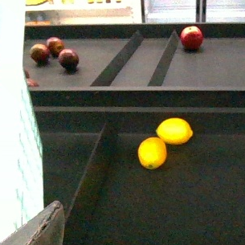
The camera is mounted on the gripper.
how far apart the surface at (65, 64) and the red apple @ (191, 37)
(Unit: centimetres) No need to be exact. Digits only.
53
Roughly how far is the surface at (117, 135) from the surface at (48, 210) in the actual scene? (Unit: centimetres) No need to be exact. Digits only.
79
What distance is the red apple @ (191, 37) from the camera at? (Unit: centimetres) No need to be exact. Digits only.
136
